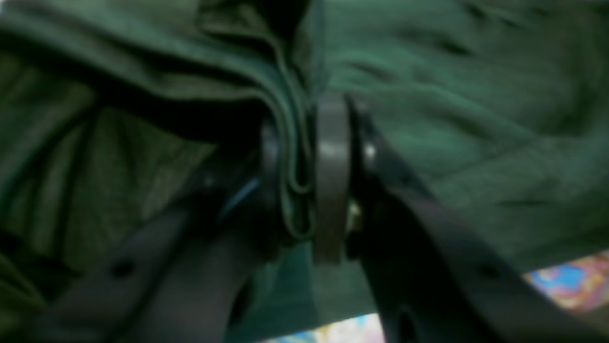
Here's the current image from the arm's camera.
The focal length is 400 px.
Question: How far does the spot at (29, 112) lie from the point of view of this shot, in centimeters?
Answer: The spot at (29, 112) sits about 15.1 cm away.

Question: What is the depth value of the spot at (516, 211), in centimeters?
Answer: It's roughly 19.5 cm from the lens.

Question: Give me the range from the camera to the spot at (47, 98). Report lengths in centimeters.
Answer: The camera is 15.2 cm from the spot at (47, 98).

